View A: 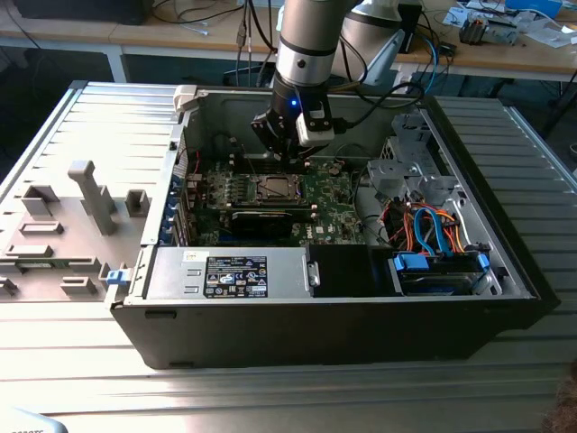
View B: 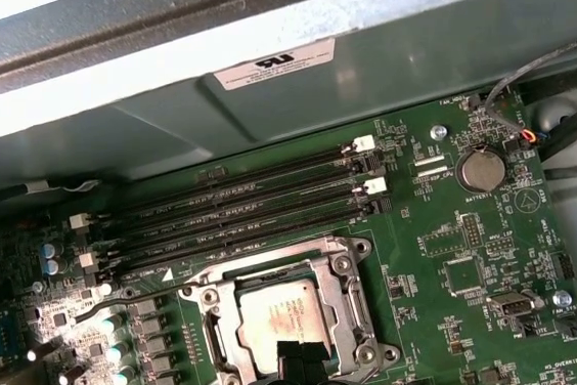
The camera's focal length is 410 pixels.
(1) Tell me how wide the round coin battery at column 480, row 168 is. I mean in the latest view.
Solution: About 22 mm.
